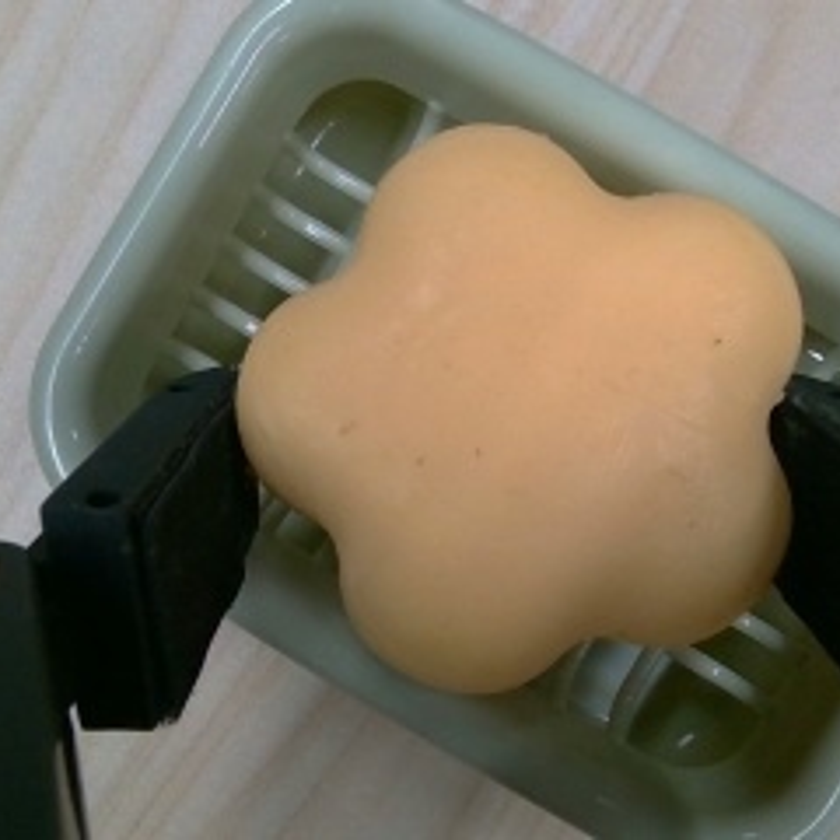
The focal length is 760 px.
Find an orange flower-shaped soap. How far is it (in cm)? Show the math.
Pixel: (505, 393)
Endpoints: (265, 326), (785, 524)
Apparent span = √((785 - 265)² + (524 - 326)²) = 556 px
Actual span ≈ 6.2 cm
Distance from the camera = focal length · actual span / apparent span = 760 · 6.2 / 556 = 8.5 cm
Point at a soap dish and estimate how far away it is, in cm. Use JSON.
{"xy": [712, 740], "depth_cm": 11.5}
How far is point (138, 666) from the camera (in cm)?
7.1
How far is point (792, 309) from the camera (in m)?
0.084
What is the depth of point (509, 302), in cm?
8.1
